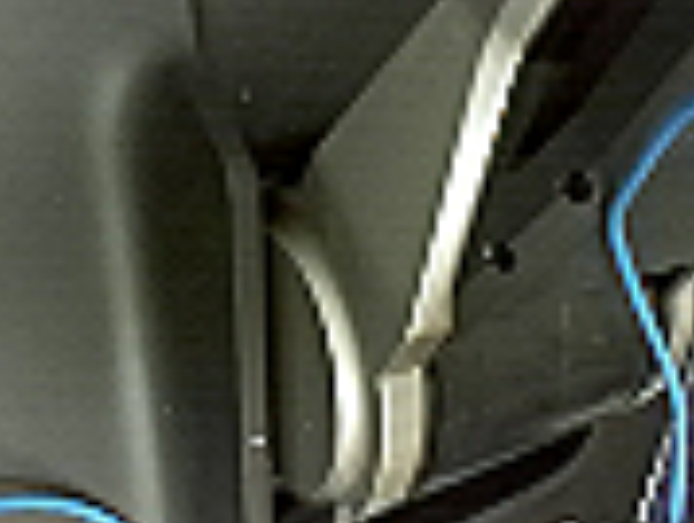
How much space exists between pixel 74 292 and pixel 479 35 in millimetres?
168

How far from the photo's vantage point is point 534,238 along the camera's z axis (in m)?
0.187

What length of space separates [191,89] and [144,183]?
38 mm

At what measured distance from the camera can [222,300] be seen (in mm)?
258

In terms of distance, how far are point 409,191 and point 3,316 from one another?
0.482ft

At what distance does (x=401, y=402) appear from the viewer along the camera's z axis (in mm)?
225

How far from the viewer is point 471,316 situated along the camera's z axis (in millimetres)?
208

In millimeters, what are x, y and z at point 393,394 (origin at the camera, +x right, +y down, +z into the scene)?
(15, 42, 223)

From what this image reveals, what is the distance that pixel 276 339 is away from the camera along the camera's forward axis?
0.854 feet

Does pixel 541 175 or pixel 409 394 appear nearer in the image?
pixel 541 175

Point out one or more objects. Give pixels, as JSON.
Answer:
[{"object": "thin blue cable", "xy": [651, 316]}]

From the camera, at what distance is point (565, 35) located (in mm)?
184

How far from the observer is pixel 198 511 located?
28.5 centimetres

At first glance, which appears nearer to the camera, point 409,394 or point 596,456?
point 409,394

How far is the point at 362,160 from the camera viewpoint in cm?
21.9

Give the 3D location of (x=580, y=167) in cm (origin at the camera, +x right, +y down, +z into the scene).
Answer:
(5.9, -2.4, 17.1)

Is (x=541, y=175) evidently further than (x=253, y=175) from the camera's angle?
No

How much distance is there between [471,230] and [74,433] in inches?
6.53
